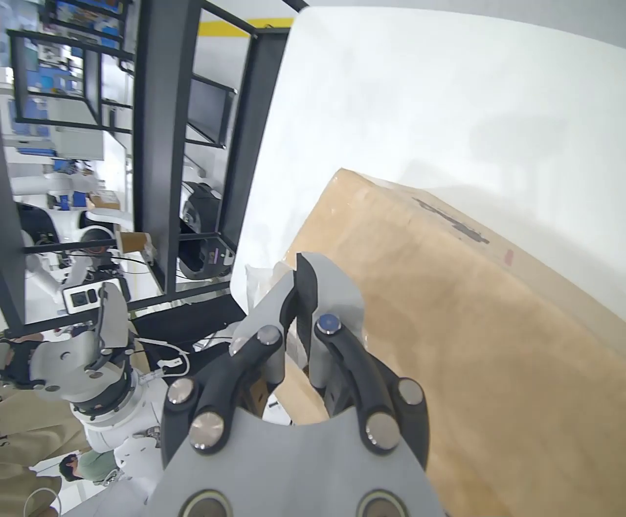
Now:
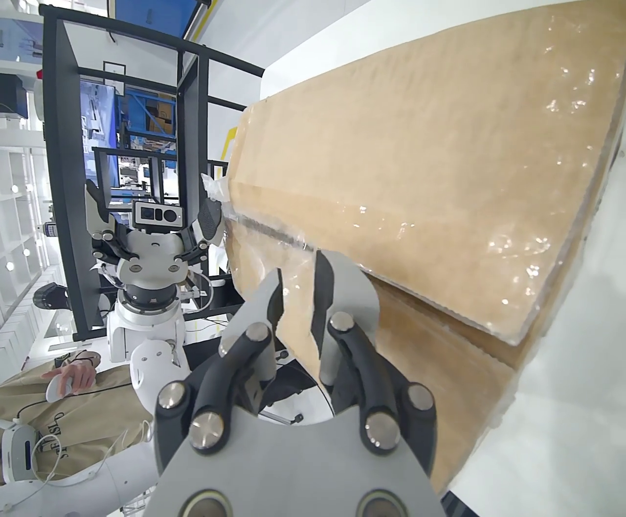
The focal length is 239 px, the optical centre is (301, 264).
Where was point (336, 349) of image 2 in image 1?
on the gripper
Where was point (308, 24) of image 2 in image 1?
out of view
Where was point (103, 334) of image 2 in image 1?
[39, 328]
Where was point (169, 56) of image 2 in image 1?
out of view
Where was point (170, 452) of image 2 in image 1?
on the gripper
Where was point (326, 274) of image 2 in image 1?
on the gripper
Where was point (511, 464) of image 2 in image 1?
out of view
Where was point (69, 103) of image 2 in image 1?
out of view
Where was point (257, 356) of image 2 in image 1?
on the gripper
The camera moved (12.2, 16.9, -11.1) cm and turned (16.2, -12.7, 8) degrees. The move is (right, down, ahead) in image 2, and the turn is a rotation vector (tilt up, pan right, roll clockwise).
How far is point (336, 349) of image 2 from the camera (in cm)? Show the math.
In image 1: it moves with the camera, so can't triangulate
Depth by eye ~ 7.8 cm
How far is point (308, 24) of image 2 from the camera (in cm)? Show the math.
In image 1: out of view, so can't triangulate
Depth by eye ~ 128.0 cm
